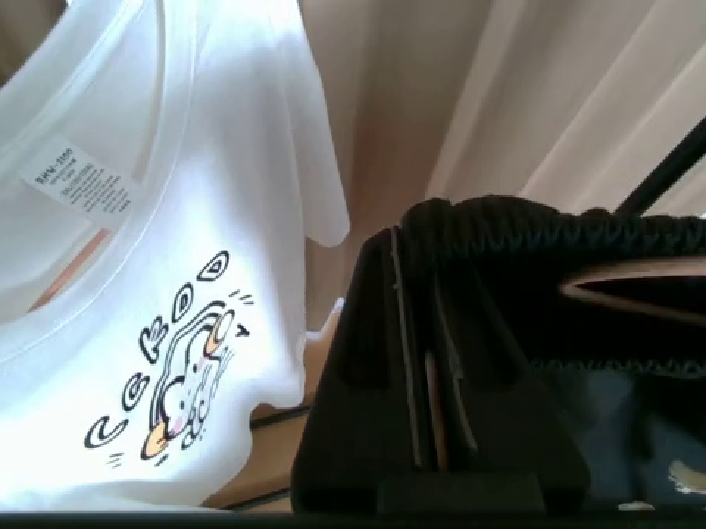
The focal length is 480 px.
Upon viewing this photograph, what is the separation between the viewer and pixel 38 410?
272 mm

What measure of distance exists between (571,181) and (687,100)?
8.50 inches

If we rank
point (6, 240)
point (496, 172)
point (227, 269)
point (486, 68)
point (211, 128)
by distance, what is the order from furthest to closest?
point (496, 172) > point (486, 68) > point (227, 269) > point (211, 128) > point (6, 240)

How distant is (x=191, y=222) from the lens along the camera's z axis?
1.093 ft

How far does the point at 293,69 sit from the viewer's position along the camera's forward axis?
354 mm

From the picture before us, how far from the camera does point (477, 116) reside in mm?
653

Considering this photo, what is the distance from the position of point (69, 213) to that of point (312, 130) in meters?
0.237

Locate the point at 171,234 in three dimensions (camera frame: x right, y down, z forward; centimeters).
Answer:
(-11.7, -2.0, 31.5)

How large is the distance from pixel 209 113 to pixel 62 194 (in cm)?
10.5

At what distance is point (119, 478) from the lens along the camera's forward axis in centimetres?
40.8

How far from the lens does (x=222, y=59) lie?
0.283 metres

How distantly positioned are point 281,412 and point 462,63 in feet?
2.622

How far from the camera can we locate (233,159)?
341mm

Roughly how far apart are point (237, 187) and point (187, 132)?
0.086m

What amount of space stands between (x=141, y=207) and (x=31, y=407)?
0.124 m

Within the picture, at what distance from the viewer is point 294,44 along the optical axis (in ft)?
1.119

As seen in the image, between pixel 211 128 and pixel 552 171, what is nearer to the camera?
pixel 211 128

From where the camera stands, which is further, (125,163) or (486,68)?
(486,68)

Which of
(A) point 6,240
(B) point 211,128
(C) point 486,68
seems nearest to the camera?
(A) point 6,240

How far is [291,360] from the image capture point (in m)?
0.721

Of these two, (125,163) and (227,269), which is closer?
(125,163)

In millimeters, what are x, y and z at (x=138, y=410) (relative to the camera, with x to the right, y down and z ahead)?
(-166, 114, 377)

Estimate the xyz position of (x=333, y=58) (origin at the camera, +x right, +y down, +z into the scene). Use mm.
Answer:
(-21, -225, 520)
